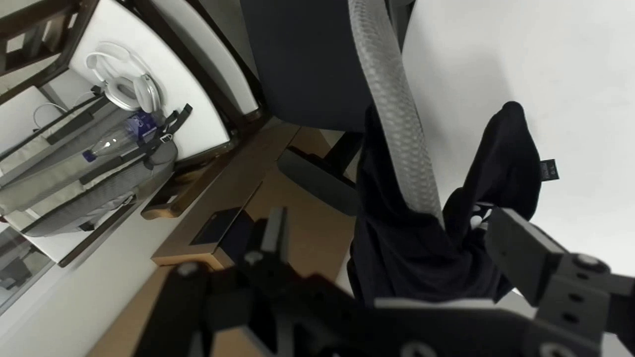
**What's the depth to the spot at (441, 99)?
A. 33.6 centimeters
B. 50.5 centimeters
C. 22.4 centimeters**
B. 50.5 centimeters

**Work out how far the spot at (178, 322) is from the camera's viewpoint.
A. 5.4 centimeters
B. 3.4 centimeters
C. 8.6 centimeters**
C. 8.6 centimeters

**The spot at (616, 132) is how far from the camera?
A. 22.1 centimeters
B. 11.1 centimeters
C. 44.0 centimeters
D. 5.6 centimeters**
C. 44.0 centimeters

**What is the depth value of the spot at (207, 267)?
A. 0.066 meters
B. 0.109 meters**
B. 0.109 meters

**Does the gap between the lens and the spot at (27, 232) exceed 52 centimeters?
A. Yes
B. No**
A. Yes

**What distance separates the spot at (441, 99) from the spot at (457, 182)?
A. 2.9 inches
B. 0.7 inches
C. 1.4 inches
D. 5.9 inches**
D. 5.9 inches

